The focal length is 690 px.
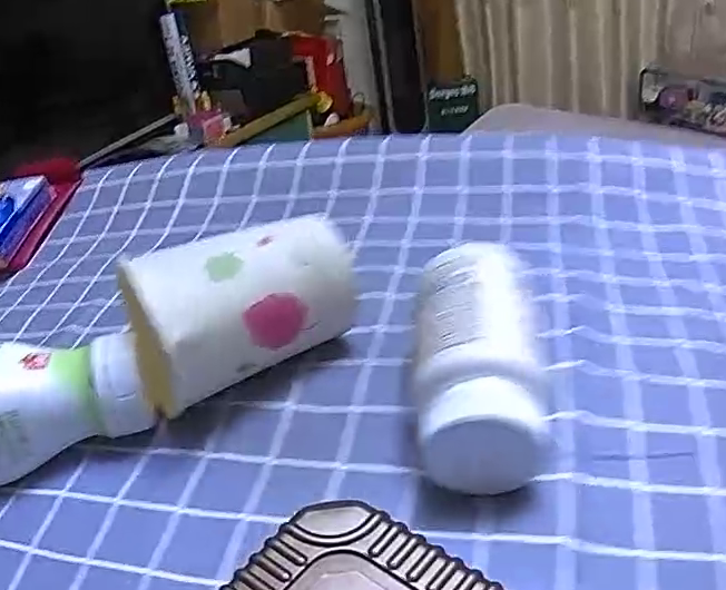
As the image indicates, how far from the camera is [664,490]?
20.3 centimetres

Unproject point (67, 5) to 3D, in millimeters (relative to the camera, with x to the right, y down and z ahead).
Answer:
(-782, -844, 1649)

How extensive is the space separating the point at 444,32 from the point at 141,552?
273.7 centimetres

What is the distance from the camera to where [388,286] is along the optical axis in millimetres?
331

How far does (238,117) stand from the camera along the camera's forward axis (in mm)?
2004

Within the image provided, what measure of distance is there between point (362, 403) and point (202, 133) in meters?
1.760

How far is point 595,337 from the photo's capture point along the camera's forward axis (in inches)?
10.90

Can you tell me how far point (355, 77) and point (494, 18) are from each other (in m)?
0.691

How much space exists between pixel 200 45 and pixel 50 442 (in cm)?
198.8

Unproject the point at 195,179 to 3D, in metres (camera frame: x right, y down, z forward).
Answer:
(-0.114, -0.083, 0.465)

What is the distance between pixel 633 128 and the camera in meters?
2.277

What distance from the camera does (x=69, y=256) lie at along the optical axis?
433 millimetres

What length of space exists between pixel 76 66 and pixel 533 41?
1.772m

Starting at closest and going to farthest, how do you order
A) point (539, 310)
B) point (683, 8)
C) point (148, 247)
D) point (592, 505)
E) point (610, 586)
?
point (610, 586), point (592, 505), point (539, 310), point (148, 247), point (683, 8)

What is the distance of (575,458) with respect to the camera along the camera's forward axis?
22.0 centimetres

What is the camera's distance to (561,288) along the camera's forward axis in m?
0.310

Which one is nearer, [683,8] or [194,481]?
[194,481]

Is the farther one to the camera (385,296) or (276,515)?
(385,296)

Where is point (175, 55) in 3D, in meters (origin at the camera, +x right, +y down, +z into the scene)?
(-0.540, -0.739, 1.911)

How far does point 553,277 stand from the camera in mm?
320

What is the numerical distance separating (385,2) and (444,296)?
2268 mm

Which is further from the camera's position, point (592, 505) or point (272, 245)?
point (272, 245)

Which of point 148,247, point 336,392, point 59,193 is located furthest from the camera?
point 59,193
